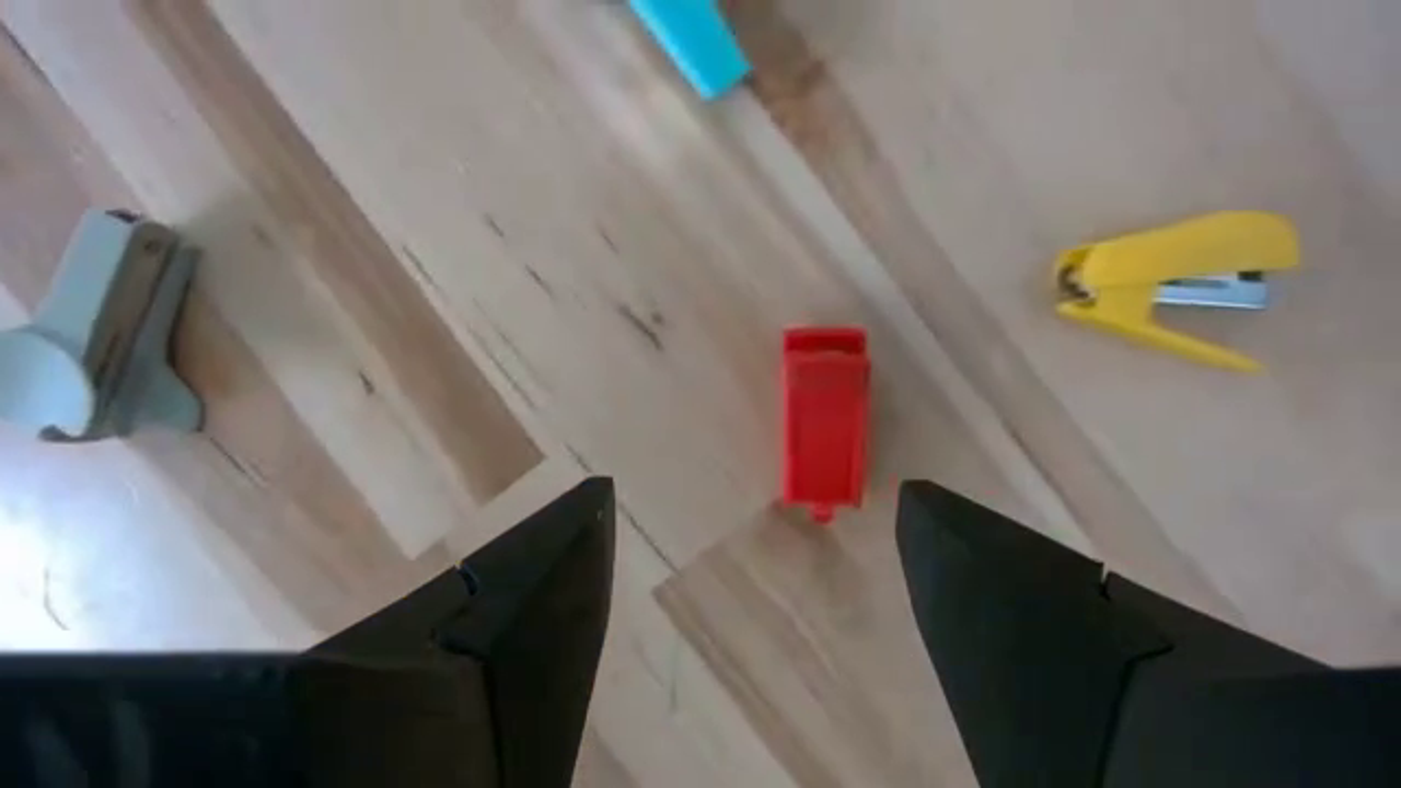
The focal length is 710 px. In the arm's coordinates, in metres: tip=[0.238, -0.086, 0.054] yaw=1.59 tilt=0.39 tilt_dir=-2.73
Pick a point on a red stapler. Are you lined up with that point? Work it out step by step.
Red stapler: pixel (826, 416)
Going straight down, the gripper lands at: (784, 493)
Error right in the image ≈ 0.008 m
Error up in the image ≈ 0.016 m
Image right, in the arm's axes = (cos(yaw), sin(yaw)) = (cos(1.59), sin(1.59)) = (-0.019, 1.000)
Image up, in the arm's axes = (-sin(yaw), cos(yaw)) = (-1.000, -0.019)
Move = error right × image right + error up × image up = 0.008 × (-0.019, 1.000) + 0.016 × (-1.000, -0.019) = (-0.016, 0.008) m
Goal = tip + move = (0.238, -0.086) + (-0.016, 0.008) = (0.222, -0.078) m
Distance to move = √((-0.016)² + 0.008²) = 0.018 m
Lined up (within 0.02 m)? 0.018 < 0.02, so yes
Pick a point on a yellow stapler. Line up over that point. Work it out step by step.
Yellow stapler: pixel (1172, 281)
Going straight down, the gripper lands at: (784, 493)
Error right in the image ≈ 0.077 m
Error up in the image ≈ 0.043 m
Image right, in the arm's axes = (cos(yaw), sin(yaw)) = (cos(1.59), sin(1.59)) = (-0.019, 1.000)
Image up, in the arm's axes = (-sin(yaw), cos(yaw)) = (-1.000, -0.019)
Move = error right × image right + error up × image up = 0.077 × (-0.019, 1.000) + 0.043 × (-1.000, -0.019) = (-0.044, 0.076) m
Goal = tip + move = (0.238, -0.086) + (-0.044, 0.076) = (0.194, -0.010) m
Distance to move = √((-0.044)² + 0.076²) = 0.088 m
Lined up to begin with (within 0.02 m)? 0.088 ≥ 0.02, so no
